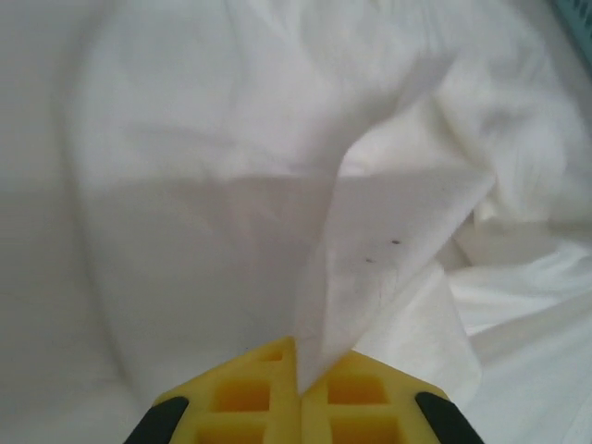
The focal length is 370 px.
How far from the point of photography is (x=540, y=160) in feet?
0.891

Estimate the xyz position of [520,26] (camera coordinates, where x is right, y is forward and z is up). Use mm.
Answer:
(242, 389, 211)

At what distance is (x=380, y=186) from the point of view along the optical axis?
0.711 ft

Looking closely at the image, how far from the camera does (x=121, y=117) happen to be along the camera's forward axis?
19.1 cm

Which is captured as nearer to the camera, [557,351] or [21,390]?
[21,390]

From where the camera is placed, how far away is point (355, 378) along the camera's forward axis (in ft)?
0.236

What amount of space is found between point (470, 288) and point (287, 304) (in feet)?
0.375

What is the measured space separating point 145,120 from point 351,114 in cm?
13.4

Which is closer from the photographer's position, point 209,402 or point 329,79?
point 209,402

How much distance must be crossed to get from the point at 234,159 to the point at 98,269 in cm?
9.0

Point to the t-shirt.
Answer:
(398, 232)

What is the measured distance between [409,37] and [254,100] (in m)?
0.171

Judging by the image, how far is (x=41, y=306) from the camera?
149 millimetres

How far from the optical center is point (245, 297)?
0.590ft

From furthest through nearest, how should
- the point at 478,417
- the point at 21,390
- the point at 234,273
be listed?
the point at 478,417
the point at 234,273
the point at 21,390

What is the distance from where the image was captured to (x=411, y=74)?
11.48 inches

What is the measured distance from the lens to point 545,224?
0.269 meters

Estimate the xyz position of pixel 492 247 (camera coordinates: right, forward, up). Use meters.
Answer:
(0.132, 0.243, -0.017)
